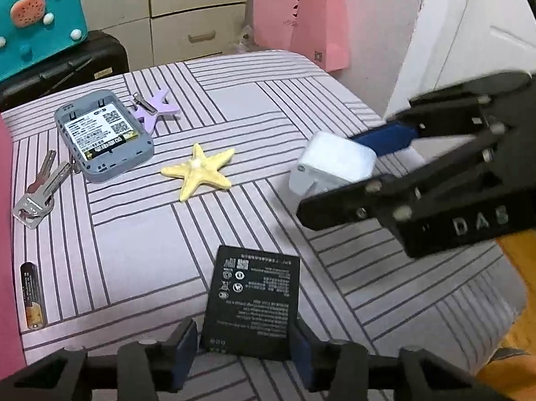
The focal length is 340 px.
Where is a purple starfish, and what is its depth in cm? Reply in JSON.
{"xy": [155, 106], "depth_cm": 26.9}
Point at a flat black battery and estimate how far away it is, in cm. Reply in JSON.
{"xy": [251, 300], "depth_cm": 18.0}
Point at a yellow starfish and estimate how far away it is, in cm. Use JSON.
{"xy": [199, 171], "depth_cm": 22.8}
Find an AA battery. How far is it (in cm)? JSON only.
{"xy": [32, 294], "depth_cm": 17.1}
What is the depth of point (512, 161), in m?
0.087
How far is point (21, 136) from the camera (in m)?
0.265
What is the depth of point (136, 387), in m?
0.076
